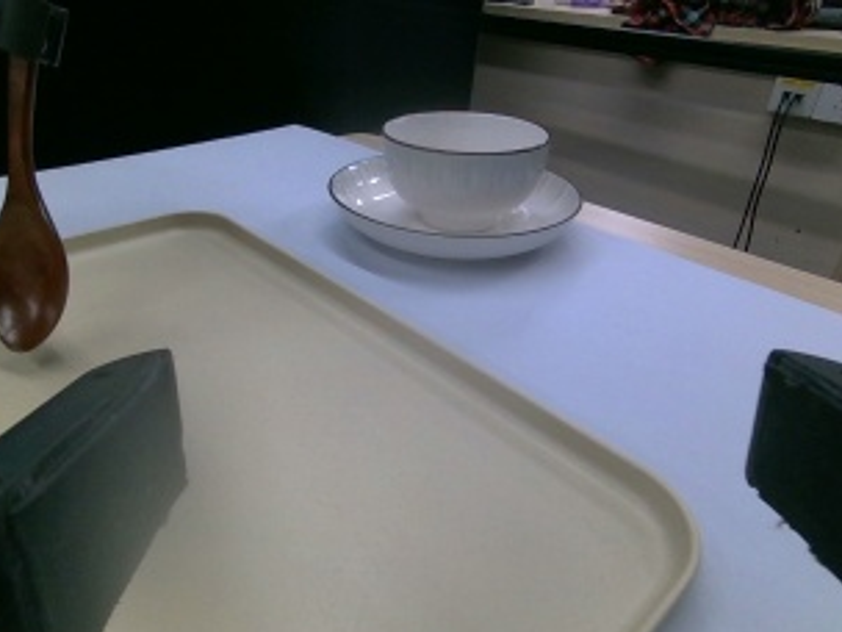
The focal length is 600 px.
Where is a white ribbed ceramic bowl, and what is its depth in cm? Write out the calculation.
Position in the image: (466, 156)
Endpoints: (391, 171), (541, 171)
Span in the image = 541 − 391 = 150 px
Physical span ≈ 9.6 cm
Distance = focal length × physical span ÷ span in the image = 600 × 9.6 ÷ 150 = 38.4 cm
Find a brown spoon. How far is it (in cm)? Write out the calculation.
Position in the image: (26, 253)
Endpoints: (29, 62), (29, 347)
Span in the image = 347 − 62 = 285 px
Physical span ≈ 12.1 cm
Distance = focal length × physical span ÷ span in the image = 600 × 12.1 ÷ 285 = 25.5 cm
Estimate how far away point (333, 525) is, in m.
0.215
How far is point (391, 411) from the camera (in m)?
0.266
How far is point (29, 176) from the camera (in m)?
0.251
